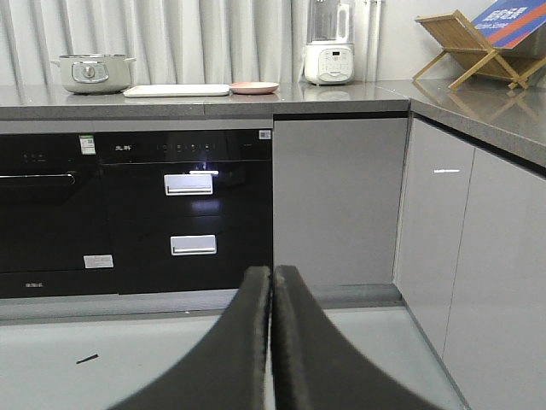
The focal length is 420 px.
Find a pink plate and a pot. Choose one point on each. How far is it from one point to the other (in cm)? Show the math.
Pink plate: pixel (237, 87), depth ≈ 161.7 cm
Pot: pixel (86, 73), depth ≈ 152.2 cm
Gap across the image ≈ 53.1 cm
Depth gap = 161.7 − 152.2 = 9.5 cm
Total distance = √(gap across the image² + depth gap²) = √(53.1² + 9.5²) = 53.9 cm
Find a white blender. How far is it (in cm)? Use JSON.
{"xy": [328, 49], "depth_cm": 175.4}
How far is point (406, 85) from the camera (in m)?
1.756
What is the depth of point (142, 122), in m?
1.397
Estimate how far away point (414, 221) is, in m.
1.426
